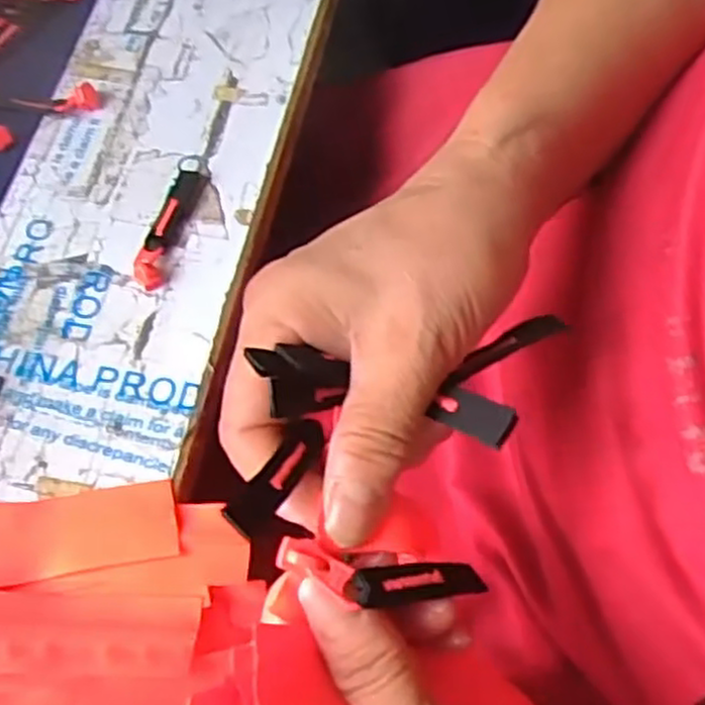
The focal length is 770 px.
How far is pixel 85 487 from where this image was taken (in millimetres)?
321

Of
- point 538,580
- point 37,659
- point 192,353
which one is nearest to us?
point 37,659

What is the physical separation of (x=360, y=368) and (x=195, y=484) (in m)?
0.130

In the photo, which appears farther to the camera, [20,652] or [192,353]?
[192,353]

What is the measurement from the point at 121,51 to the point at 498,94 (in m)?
0.251

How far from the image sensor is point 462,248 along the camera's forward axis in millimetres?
225

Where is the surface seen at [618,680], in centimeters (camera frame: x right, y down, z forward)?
(9.9, 12.1, 28.5)

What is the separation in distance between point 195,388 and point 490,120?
171 millimetres

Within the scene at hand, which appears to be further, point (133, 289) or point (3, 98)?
point (3, 98)

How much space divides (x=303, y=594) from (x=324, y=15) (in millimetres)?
335

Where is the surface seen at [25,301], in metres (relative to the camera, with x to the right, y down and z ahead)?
(-0.152, -0.024, 0.359)

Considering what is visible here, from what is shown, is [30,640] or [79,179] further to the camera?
[79,179]

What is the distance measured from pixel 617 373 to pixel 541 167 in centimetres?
7.7

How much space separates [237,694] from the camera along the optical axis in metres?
0.197

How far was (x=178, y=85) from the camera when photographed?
0.409m

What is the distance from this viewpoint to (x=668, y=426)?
24.9cm

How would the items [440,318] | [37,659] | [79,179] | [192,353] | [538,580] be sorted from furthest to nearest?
[79,179], [192,353], [538,580], [37,659], [440,318]

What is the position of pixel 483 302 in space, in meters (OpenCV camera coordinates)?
(0.038, -0.015, 0.227)

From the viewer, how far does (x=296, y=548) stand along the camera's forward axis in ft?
0.703

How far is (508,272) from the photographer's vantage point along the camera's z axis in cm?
22.9

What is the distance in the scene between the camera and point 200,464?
1.074 ft

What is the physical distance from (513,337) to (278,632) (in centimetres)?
11.3

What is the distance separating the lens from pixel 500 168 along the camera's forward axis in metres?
0.237
